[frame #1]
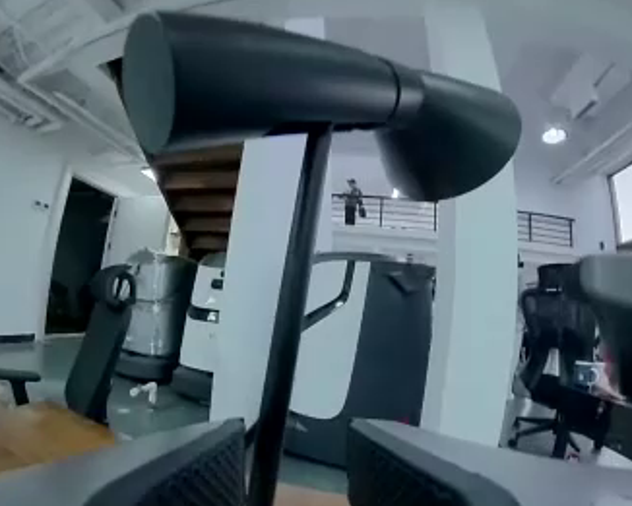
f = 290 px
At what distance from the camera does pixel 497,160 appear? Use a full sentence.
Pixel 497,160 appears at a camera distance of 0.205 m.
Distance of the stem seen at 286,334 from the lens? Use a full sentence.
Along the camera's viewing axis, the stem seen at 286,334 is 0.119 m out.
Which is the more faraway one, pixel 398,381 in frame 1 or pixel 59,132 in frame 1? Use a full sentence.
Looking at pixel 398,381 in frame 1 and pixel 59,132 in frame 1, the one further back is pixel 59,132 in frame 1.
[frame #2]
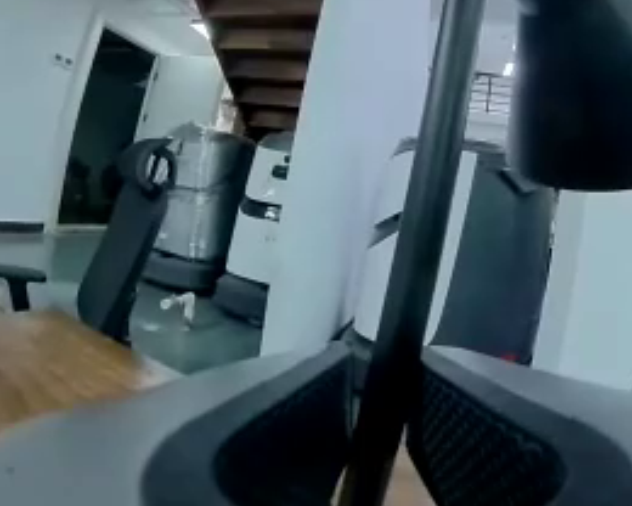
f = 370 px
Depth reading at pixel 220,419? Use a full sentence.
Pixel 220,419 sits 0.080 m from the camera.
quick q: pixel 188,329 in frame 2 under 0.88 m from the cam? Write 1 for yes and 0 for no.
0
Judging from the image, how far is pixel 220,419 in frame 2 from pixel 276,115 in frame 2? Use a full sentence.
The vector from pixel 220,419 in frame 2 to pixel 276,115 in frame 2 has a length of 3.504 m.
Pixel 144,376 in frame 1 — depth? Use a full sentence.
The estimated depth of pixel 144,376 in frame 1 from the camera is 1.962 m.
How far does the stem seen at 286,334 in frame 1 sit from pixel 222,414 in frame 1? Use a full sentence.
A straight line from pixel 222,414 in frame 1 to the stem seen at 286,334 in frame 1 would be 1.242 m long.
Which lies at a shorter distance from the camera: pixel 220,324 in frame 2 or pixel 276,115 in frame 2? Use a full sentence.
Weighing pixel 220,324 in frame 2 against pixel 276,115 in frame 2 for camera distance, the nearer is pixel 220,324 in frame 2.
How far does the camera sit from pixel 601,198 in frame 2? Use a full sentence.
Pixel 601,198 in frame 2 appears at a camera distance of 0.696 m.
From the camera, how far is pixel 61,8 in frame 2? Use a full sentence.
Along the camera's viewing axis, pixel 61,8 in frame 2 is 2.605 m out.
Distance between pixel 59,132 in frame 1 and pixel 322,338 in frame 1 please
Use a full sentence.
A string stretched from pixel 59,132 in frame 1 to pixel 322,338 in frame 1 would measure 3.850 m.
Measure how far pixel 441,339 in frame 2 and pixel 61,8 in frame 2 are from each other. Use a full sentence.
Between pixel 441,339 in frame 2 and pixel 61,8 in frame 2, the distance is 3.923 m.
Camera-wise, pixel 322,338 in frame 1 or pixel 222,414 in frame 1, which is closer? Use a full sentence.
Between pixel 222,414 in frame 1 and pixel 322,338 in frame 1, the nearer to the camera turns out to be pixel 222,414 in frame 1.
